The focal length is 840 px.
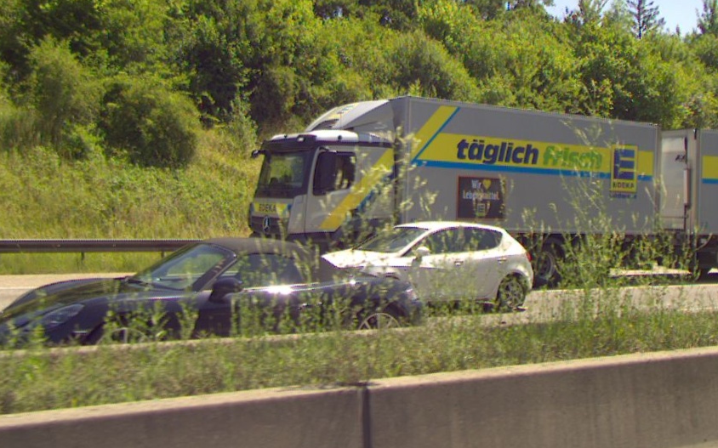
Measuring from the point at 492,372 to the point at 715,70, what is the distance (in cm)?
5497

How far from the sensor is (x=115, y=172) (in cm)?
2574

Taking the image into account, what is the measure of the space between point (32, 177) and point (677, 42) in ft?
144

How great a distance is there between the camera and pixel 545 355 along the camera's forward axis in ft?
14.3

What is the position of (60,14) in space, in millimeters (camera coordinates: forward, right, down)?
(30522, -11030, -7428)

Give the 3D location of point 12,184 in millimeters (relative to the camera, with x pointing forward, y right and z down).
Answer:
(23854, -10010, -1076)

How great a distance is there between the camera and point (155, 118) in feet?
91.5

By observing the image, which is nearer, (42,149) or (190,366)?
(190,366)

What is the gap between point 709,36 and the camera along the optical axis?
187ft

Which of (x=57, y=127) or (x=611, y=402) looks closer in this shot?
(x=611, y=402)

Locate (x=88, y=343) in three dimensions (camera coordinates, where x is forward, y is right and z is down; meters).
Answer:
(4.16, -1.36, 0.57)

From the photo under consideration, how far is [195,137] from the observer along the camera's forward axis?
94.0 ft

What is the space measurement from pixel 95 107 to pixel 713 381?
27152mm

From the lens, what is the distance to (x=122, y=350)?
159 inches

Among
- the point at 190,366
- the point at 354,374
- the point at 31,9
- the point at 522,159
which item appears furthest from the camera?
the point at 31,9

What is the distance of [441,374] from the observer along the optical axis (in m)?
3.40

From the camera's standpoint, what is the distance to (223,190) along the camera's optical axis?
27.2 meters

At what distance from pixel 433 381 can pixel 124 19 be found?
30.5 metres

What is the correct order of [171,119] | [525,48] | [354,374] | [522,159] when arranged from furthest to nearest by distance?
[525,48]
[171,119]
[522,159]
[354,374]

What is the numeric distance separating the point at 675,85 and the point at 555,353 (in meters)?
46.6

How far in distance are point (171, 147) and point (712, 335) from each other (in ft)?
82.1

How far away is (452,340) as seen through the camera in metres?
3.81

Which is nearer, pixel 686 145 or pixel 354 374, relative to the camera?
pixel 354 374
